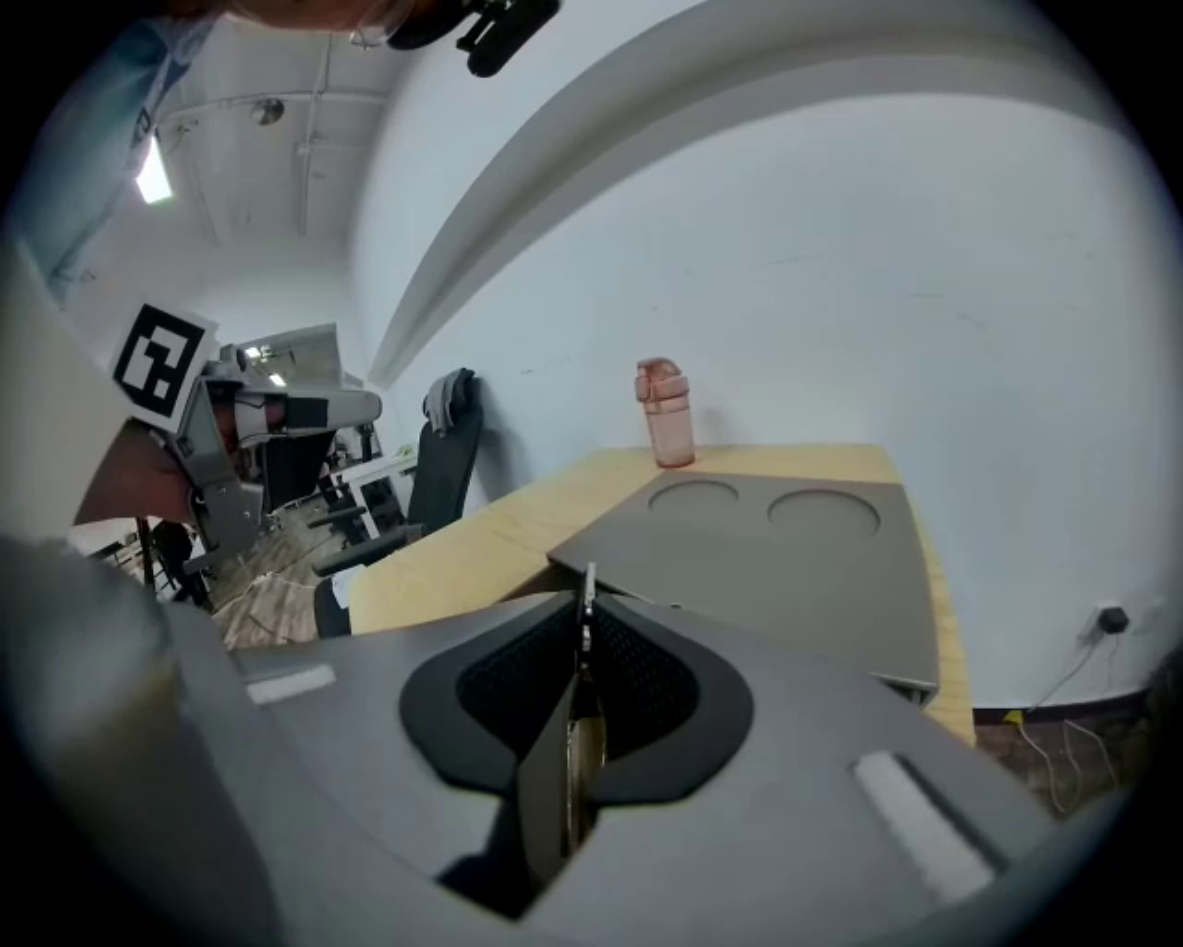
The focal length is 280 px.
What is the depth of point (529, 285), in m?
0.720
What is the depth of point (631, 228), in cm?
48.2
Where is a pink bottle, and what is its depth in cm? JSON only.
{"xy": [664, 417], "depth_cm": 45.6}
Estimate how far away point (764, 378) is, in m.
0.440
